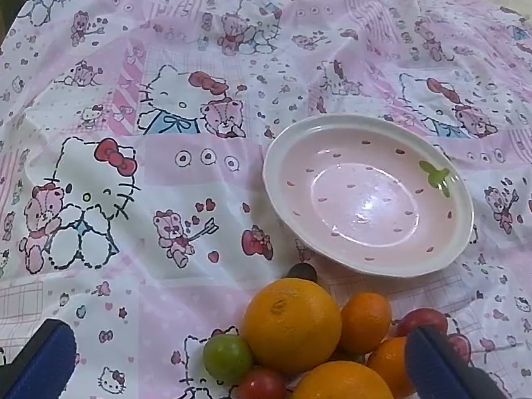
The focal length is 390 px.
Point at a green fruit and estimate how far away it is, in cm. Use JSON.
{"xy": [229, 358], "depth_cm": 22.3}
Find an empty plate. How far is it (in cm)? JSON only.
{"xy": [275, 162], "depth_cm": 34.7}
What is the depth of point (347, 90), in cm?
45.5
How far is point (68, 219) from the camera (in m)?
0.280
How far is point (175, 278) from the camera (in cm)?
27.3
